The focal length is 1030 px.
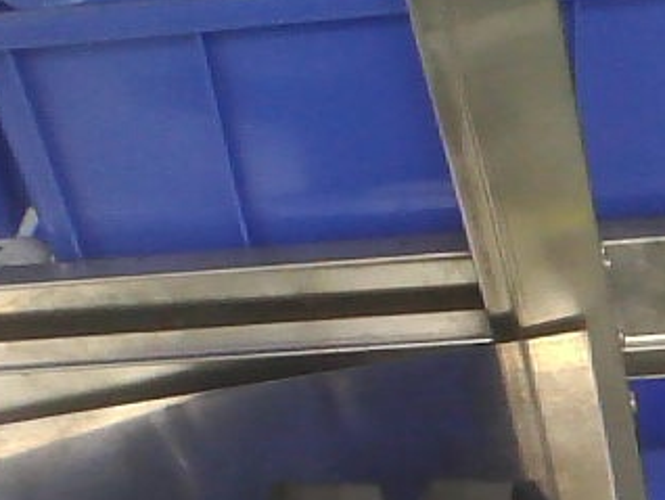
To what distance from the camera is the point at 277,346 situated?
0.574m

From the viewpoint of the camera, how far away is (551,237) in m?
0.506

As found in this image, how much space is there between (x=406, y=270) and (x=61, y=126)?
20.3 centimetres

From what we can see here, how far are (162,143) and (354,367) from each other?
0.534ft

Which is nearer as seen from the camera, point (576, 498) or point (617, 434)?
point (576, 498)

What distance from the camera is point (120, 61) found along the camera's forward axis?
0.553 m

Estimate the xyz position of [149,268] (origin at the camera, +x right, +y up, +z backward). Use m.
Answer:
(-0.104, -0.011, -0.596)

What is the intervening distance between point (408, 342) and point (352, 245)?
70 mm

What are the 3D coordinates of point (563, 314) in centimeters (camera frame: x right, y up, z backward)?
(12.0, -3.4, -52.9)

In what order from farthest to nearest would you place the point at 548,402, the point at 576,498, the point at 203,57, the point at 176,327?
the point at 176,327 > the point at 203,57 > the point at 548,402 > the point at 576,498

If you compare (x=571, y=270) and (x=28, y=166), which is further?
(x=28, y=166)

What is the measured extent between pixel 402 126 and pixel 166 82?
12.8 cm

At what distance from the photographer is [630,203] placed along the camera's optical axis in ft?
1.916

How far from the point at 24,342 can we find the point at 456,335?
0.805 ft

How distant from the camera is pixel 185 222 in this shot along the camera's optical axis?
0.606 metres

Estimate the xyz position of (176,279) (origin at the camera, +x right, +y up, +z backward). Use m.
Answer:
(-0.087, -0.017, -0.586)

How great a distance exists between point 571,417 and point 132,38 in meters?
0.292

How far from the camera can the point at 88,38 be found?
54.3 cm

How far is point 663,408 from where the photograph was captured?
123.6 centimetres

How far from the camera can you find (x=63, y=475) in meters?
0.535

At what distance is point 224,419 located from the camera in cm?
54.3

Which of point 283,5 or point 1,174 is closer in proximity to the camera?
point 283,5

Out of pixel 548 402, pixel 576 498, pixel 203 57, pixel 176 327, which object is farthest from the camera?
pixel 176 327
